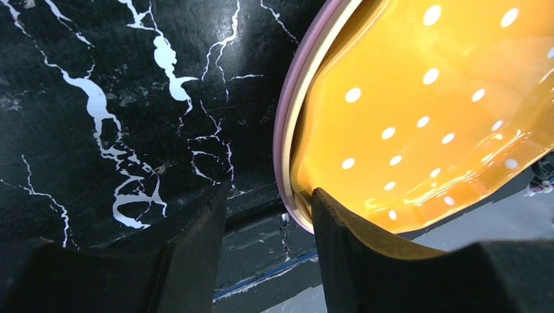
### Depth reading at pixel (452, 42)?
128mm

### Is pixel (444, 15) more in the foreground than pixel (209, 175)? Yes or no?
Yes

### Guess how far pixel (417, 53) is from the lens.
125mm

